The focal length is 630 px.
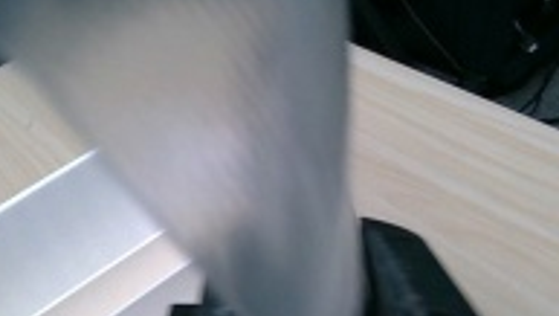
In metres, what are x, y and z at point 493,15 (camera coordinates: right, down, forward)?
(0.460, -0.302, 1.418)

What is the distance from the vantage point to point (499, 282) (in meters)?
0.33

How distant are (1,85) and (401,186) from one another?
360mm

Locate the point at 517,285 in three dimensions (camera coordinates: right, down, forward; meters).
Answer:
(0.122, 0.066, 0.324)

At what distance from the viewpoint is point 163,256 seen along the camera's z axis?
29.2 cm

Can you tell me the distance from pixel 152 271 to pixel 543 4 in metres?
1.43

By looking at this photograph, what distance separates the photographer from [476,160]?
398 millimetres

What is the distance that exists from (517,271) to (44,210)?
0.24 meters

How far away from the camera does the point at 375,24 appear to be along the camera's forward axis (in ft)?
5.27

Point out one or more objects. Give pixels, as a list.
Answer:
- bag (215, 123)

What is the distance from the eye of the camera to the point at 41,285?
297 millimetres

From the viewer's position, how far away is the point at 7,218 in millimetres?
276

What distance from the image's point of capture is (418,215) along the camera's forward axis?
0.37 m

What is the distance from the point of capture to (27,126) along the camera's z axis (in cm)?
49.1
